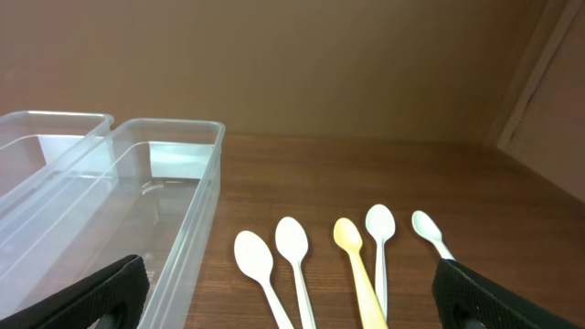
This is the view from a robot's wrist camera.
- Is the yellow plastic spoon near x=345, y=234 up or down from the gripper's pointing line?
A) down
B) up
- A
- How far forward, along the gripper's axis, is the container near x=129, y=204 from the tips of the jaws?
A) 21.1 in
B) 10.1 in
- B
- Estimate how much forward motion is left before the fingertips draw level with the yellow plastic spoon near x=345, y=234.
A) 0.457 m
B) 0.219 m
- B
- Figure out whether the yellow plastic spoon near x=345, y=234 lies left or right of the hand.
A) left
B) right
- B
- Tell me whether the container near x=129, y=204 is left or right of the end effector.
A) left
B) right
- A
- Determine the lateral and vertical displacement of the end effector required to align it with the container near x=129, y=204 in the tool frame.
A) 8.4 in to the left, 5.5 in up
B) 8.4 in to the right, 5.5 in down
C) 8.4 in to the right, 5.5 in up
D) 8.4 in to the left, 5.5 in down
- D
